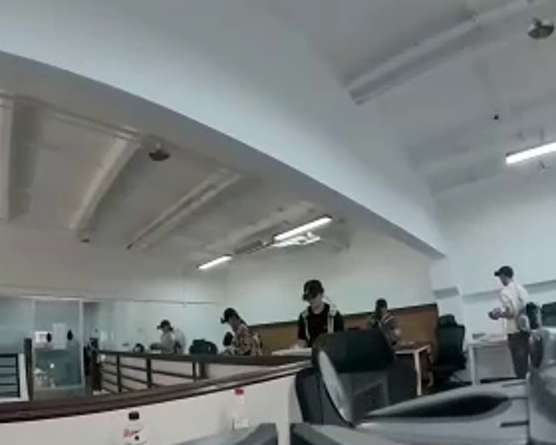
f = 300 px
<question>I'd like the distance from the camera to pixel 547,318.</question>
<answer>It's about 298.4cm away.</answer>
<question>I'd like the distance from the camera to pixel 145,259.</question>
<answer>It's about 494.9cm away.</answer>
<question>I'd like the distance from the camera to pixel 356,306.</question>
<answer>It's about 441.8cm away.</answer>
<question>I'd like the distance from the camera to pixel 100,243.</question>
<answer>It's about 477.3cm away.</answer>
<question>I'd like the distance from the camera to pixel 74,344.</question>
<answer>It's about 392.3cm away.</answer>
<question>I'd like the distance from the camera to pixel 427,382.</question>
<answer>It's about 377.8cm away.</answer>
